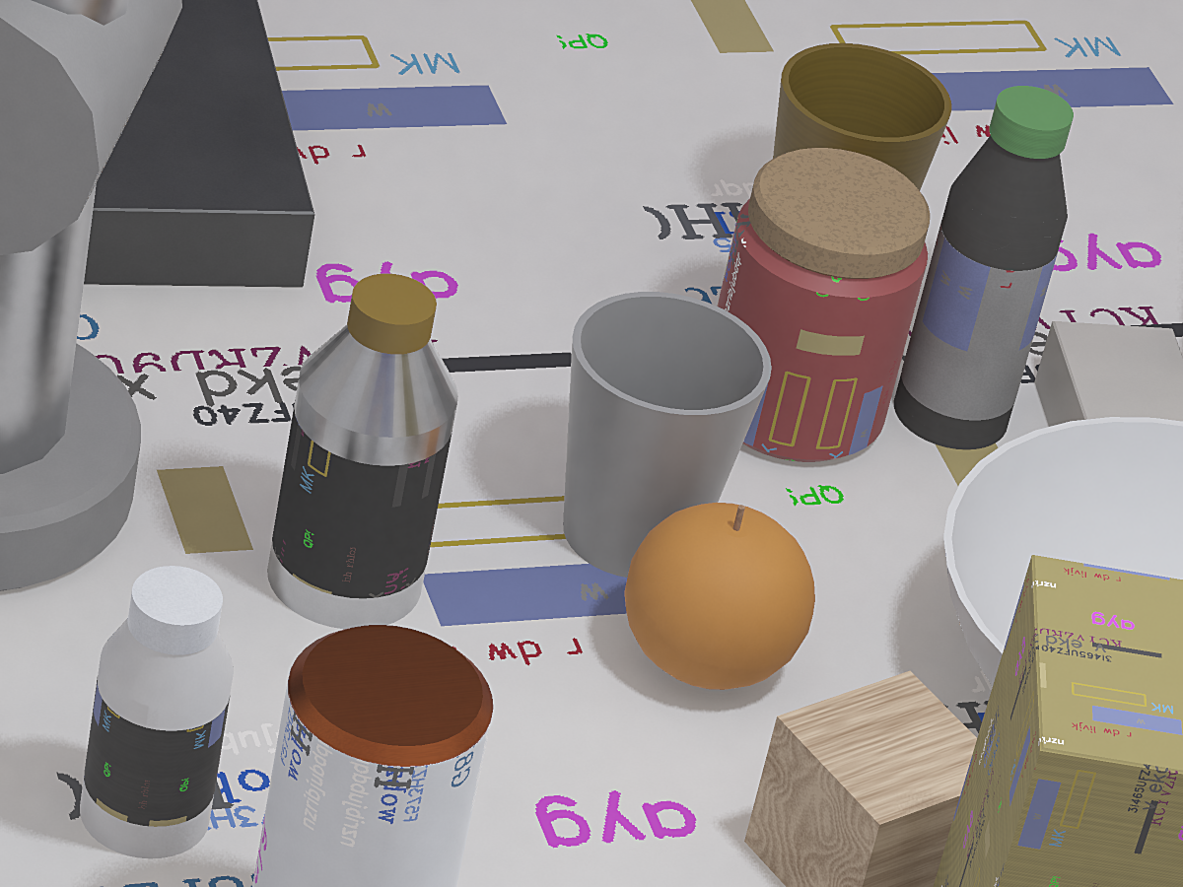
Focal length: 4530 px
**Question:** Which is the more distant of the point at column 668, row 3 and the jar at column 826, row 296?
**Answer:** The point at column 668, row 3 is deeper.

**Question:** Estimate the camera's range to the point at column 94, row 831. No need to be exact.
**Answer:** It's about 1.5 m away.

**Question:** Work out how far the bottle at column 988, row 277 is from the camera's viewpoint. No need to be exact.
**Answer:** Its depth is about 1.7 m.

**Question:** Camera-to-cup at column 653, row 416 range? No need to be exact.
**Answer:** The depth is 1.6 m.

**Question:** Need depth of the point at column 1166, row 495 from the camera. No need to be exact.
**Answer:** The point at column 1166, row 495 sits about 1.7 m away.

